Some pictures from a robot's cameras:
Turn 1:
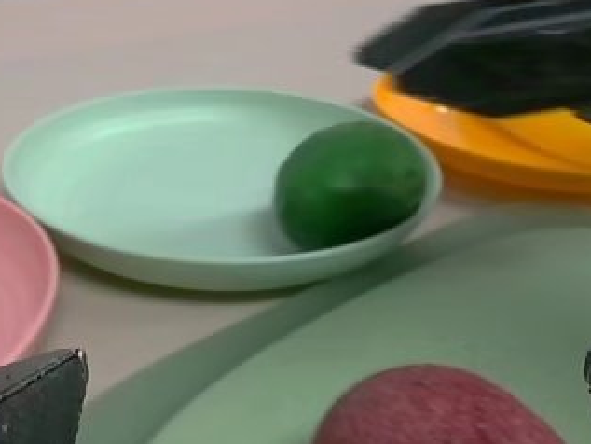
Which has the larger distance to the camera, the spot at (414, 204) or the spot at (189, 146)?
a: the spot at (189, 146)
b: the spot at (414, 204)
a
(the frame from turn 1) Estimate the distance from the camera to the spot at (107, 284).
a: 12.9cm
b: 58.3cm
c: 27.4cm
c
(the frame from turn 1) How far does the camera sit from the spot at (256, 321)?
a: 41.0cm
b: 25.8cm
b
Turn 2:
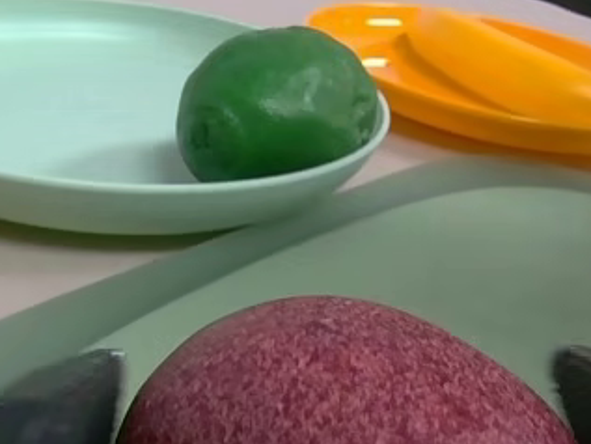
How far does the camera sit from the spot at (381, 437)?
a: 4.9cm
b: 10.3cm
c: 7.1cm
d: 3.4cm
c
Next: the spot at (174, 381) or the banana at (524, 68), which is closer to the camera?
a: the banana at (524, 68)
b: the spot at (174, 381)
b
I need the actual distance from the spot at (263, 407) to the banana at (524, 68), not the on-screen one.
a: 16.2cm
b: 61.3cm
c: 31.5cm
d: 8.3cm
c
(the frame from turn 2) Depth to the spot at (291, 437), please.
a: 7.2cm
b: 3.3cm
a
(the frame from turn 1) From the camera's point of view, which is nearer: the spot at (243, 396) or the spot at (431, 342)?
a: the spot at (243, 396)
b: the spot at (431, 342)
a
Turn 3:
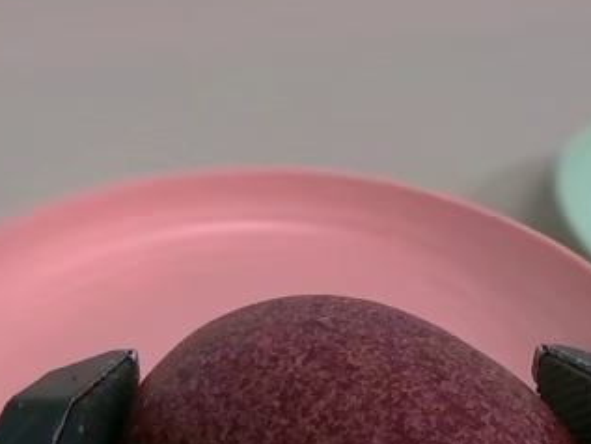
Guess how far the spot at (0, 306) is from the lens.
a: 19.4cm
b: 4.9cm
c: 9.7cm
a
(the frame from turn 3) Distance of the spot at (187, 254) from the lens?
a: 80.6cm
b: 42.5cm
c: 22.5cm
c
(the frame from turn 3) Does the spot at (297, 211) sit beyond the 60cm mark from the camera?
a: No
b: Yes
a
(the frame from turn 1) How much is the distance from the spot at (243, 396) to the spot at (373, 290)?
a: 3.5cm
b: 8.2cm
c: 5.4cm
b
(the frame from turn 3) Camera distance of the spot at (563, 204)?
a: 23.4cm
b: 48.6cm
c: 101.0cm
a
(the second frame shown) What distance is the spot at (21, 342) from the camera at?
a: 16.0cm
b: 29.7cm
a
